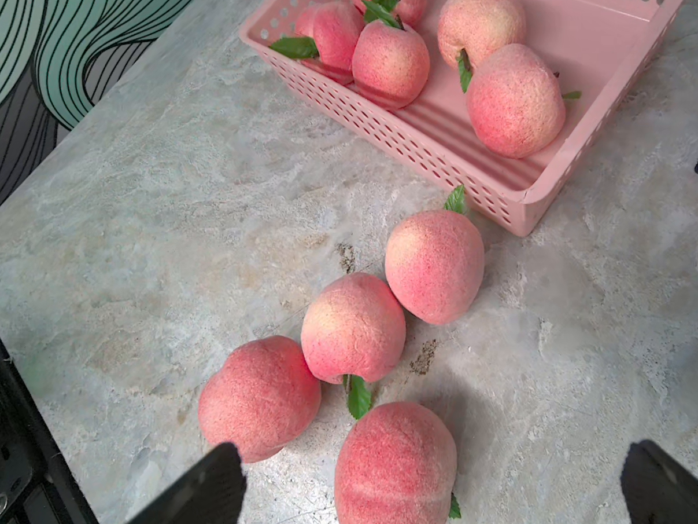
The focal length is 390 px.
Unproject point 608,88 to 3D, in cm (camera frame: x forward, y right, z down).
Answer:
(22.2, 16.9, -10.5)

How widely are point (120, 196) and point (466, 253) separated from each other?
0.442m

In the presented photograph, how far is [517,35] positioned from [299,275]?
0.910 feet

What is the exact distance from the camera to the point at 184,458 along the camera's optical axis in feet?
1.190

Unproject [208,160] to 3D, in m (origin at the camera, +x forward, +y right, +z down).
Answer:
(0.484, -0.156, -0.112)

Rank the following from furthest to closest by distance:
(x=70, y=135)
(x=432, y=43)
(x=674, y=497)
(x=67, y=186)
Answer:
(x=70, y=135) > (x=67, y=186) > (x=432, y=43) > (x=674, y=497)

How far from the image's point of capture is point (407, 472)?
0.723 feet

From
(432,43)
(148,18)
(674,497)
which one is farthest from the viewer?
(148,18)

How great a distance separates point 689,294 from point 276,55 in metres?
0.382

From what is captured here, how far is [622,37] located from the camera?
0.309m

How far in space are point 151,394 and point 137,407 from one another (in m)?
0.016

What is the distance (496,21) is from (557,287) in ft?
0.691

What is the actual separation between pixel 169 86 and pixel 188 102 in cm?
5.5

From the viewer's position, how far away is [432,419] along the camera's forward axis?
24.5 cm

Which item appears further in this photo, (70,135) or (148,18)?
(148,18)

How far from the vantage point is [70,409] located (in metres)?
0.433

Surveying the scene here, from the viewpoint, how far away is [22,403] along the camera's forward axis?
18.03 inches

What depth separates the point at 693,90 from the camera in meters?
0.271

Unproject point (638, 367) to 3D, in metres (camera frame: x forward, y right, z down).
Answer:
(0.235, 0.195, 0.067)

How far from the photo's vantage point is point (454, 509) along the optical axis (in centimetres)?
25.9

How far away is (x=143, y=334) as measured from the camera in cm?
43.0

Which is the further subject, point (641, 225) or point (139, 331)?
point (139, 331)
